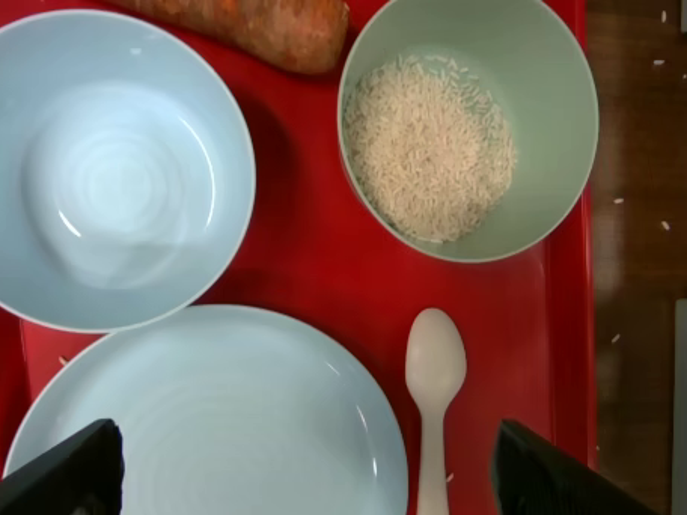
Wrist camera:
[request] If I drag the white spoon @ 436,368 straight away from the carrot @ 288,30, which way does it move in the image, left or right?
[A] right [B] left
[reply] A
[request] Which appears later when sweeping across the photo from left to right, the white spoon @ 436,368 or the carrot @ 288,30?
[A] the carrot [B] the white spoon
[reply] B
